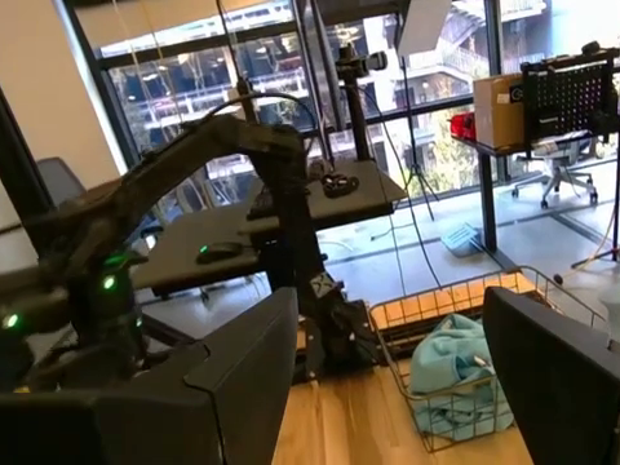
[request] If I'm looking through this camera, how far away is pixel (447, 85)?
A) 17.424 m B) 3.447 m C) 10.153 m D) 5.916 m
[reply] B
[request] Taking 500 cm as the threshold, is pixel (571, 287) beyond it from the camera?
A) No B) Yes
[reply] A
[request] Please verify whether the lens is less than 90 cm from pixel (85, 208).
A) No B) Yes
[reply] B
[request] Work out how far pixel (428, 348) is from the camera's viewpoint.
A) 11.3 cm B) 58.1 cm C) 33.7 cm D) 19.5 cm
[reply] B
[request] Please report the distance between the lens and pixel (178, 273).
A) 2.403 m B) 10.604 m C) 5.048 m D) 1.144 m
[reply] D
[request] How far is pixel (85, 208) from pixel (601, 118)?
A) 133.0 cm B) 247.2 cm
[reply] B
